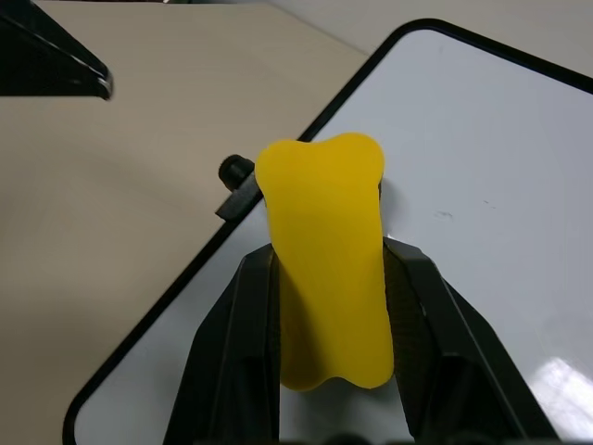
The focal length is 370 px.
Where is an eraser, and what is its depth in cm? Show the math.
Location: (327, 263)
Endpoints: (318, 142), (330, 378)
Apparent span = sqrt((330 - 318)**2 + (378 - 142)**2) = 236 px
Real span ~ 6.2 cm
Depth = focal length * real span / apparent span = 370 * 6.2 / 236 = 9.7 cm
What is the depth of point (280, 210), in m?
0.10
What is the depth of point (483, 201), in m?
0.11
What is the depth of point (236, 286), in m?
0.08
